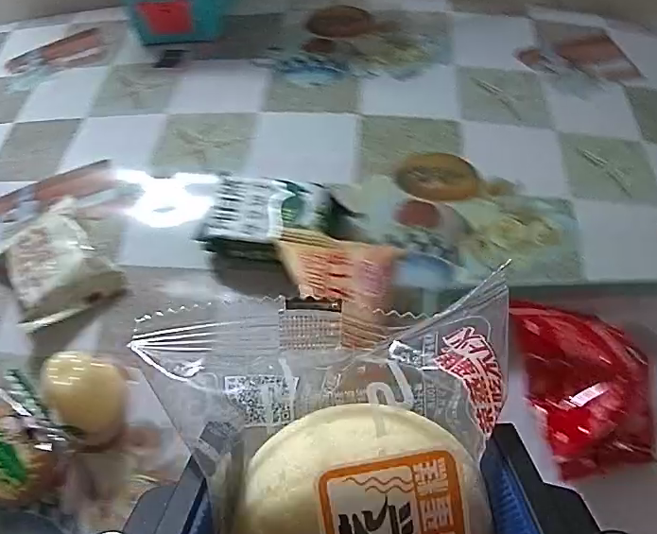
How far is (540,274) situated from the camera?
0.999 ft

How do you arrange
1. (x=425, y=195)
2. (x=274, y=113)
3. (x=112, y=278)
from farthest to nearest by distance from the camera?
(x=274, y=113), (x=425, y=195), (x=112, y=278)

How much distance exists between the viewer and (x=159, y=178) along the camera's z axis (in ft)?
1.156

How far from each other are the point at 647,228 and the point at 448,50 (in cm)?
19.8

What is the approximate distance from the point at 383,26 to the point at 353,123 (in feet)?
0.370

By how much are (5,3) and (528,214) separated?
505 mm

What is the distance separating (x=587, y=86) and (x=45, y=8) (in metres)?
0.482

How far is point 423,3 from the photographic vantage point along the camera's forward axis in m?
0.438

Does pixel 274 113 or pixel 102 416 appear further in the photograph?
pixel 274 113

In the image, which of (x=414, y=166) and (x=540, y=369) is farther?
(x=414, y=166)

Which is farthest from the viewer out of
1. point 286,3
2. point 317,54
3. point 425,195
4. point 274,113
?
point 286,3

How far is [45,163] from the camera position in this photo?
0.366 metres

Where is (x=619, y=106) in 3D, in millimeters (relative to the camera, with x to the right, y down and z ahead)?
(212, -120, 377)

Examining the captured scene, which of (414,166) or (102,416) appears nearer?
(102,416)

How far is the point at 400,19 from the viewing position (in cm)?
42.9

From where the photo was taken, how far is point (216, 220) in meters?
0.303

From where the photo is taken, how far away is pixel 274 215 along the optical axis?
0.301 meters

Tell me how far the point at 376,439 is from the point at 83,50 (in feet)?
1.501

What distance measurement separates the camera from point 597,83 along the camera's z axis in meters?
0.390

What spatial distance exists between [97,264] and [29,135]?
0.160 m

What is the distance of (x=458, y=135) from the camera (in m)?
0.362

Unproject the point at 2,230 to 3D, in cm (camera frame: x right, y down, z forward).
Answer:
(-21.5, -2.6, 33.9)

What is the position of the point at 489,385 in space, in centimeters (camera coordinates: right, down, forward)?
(3.2, 2.3, 11.0)
